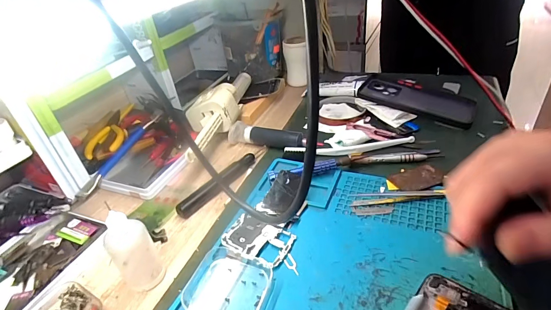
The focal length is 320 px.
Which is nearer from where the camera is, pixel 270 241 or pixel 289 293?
pixel 289 293

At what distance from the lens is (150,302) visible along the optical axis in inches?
11.10

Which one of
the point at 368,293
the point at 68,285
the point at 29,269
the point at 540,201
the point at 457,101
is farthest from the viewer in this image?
the point at 457,101

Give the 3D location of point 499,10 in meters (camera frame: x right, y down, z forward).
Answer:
(0.608, -0.392, 0.872)

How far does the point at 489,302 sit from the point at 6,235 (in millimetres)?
458

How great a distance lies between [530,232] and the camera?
0.574 ft

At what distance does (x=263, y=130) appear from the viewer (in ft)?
1.496

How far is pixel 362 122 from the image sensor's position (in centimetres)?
46.5

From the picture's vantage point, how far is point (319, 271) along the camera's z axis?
28.3 centimetres

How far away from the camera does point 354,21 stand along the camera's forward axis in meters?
1.114

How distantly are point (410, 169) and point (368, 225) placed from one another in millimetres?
101

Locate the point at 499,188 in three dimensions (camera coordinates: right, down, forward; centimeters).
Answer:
(12.4, 1.9, 17.8)

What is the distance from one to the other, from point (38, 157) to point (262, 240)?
272 mm

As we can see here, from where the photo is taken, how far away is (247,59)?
594 mm

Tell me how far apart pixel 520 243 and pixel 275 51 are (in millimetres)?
505

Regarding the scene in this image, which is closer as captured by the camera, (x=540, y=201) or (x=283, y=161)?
(x=540, y=201)

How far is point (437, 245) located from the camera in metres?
0.289

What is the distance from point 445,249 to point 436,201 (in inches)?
2.35

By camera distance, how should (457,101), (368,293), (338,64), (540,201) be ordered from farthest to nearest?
(338,64), (457,101), (368,293), (540,201)

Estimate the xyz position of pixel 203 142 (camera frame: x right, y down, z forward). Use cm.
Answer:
(-9.3, -1.7, 41.5)

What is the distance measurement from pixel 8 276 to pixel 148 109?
282mm

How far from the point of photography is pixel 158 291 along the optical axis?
290mm

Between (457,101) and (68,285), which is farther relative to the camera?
(457,101)
